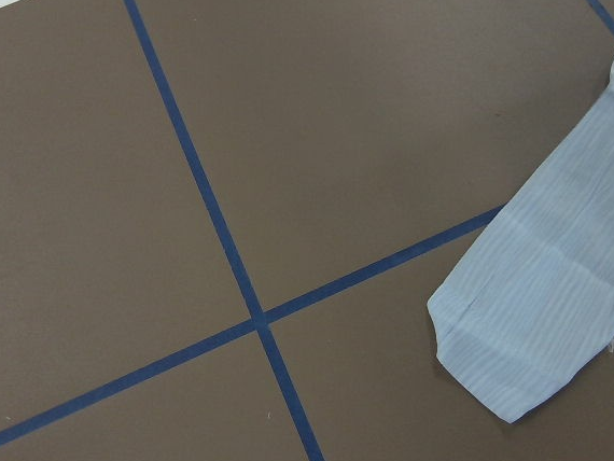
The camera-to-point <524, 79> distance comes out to 446 mm.
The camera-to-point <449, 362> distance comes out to 369 mm.
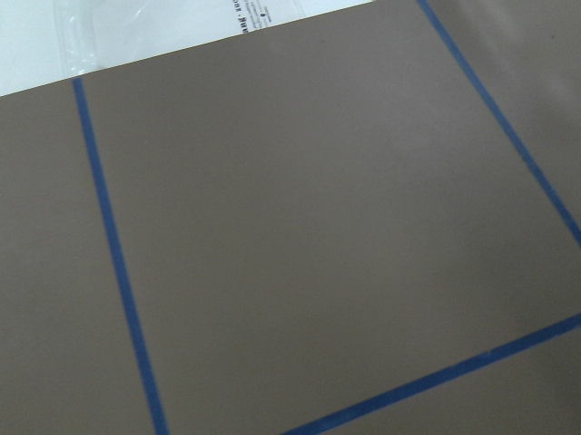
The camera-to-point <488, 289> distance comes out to 368 mm.
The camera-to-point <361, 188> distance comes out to 403 mm.
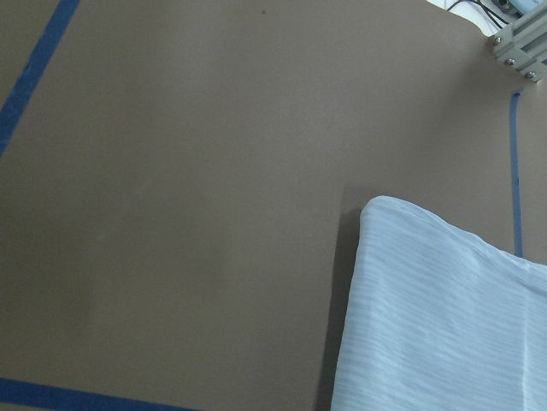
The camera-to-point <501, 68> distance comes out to 423 mm.
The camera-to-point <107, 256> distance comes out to 214 mm.
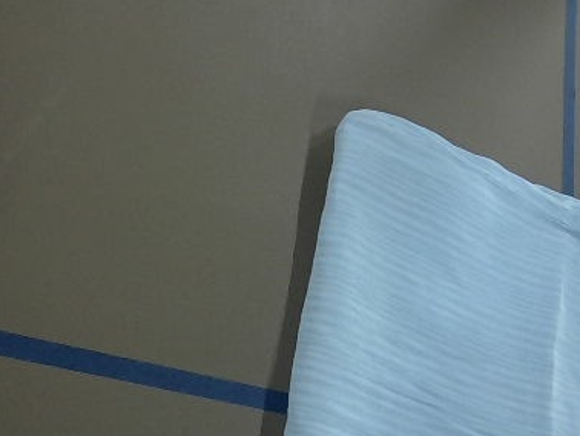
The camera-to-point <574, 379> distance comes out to 428 mm.
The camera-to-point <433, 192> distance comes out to 415 mm.
